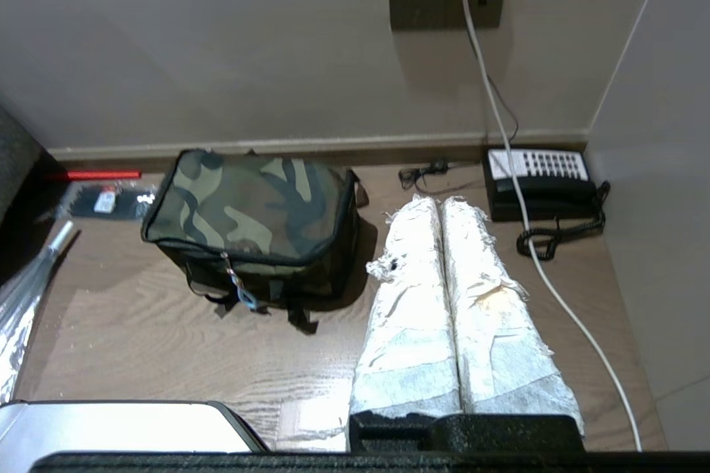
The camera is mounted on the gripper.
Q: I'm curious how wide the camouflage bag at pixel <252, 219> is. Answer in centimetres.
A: 34.6 centimetres
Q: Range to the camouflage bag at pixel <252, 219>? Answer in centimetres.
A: 68.1 centimetres or so.
